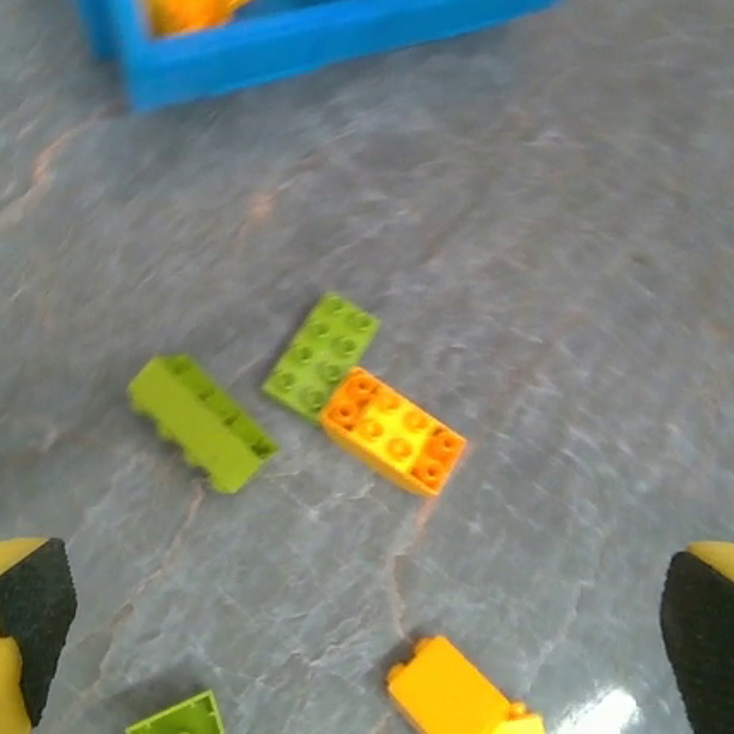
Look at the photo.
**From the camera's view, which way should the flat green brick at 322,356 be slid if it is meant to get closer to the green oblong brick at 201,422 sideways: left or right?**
left

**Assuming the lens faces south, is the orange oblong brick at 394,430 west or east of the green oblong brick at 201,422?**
west

